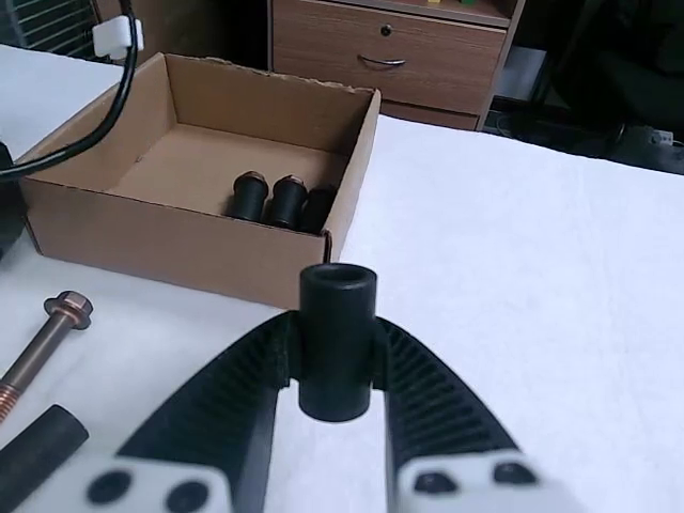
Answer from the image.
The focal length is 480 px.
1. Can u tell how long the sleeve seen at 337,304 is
around 42 mm
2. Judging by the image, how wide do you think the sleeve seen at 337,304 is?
around 20 mm
